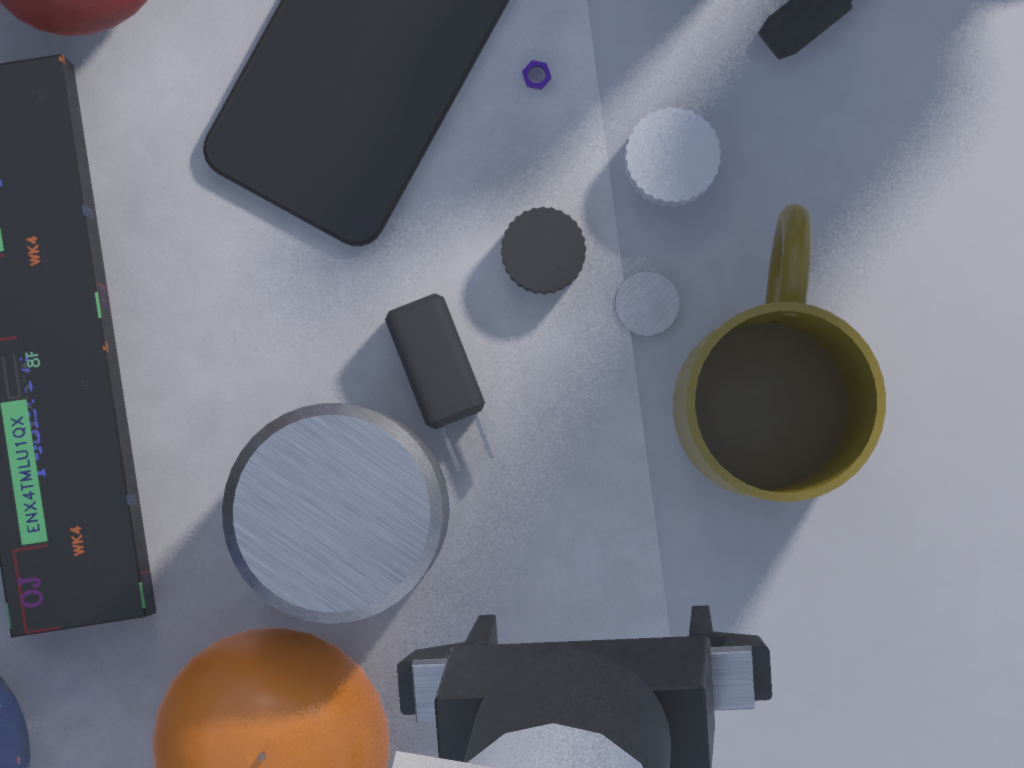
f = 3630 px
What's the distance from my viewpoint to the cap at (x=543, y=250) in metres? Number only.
1.30
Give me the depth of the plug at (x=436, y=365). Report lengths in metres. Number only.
1.30
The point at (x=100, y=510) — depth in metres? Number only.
1.29
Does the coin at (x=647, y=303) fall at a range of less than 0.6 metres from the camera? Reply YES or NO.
NO
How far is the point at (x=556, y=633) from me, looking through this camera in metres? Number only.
1.32
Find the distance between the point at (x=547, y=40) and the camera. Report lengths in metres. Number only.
1.33
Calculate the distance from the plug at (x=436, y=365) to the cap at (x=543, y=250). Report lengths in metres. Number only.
0.06
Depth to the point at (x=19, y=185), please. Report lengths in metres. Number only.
1.29
